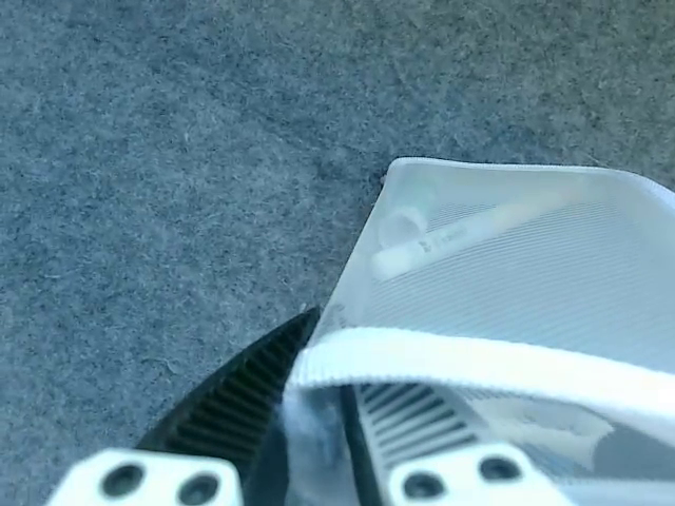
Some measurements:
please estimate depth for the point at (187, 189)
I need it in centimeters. Close to 27.4 centimetres.
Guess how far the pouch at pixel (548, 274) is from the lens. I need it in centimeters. Around 25.6 centimetres.
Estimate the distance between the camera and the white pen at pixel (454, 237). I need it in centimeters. Looks like 26.1 centimetres.
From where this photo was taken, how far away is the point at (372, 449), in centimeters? 8.5 centimetres from the camera.
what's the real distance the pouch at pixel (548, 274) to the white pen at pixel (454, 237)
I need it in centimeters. ~5.3 centimetres
